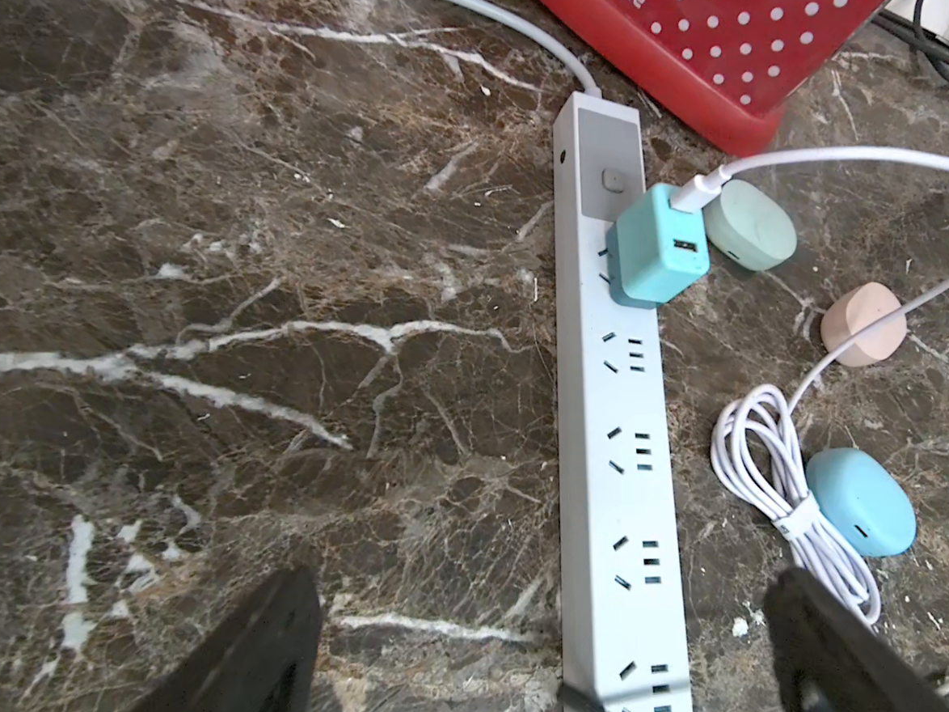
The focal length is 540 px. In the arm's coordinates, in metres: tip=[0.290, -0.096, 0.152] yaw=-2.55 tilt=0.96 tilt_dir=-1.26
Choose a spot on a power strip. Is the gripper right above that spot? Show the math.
Power strip: pixel (622, 587)
Spot straight below the gripper: (404, 578)
Offset right in the picture ≈ 0.082 m
Offset up in the picture ≈ -0.003 m
Picture right, in the arm's axes = (cos(yaw), sin(yaw)) = (cos(-2.55), sin(-2.55)) = (-0.830, -0.558)
Picture up, in the arm's axes = (-sin(yaw), cos(yaw)) = (0.558, -0.830)
Move = offset right * picture right + offset up * picture up = 0.082 * (-0.830, -0.558) + (-0.003) * (0.558, -0.830) = (-0.070, -0.043) m
Goal = tip + move = (0.290, -0.096) + (-0.070, -0.043) = (0.220, -0.139) m
Length of the move = sqrt((-0.070)^2 + (-0.043)^2) = 0.082 m
Lined up (within 0.02 m)? 0.082 >= 0.02, so no
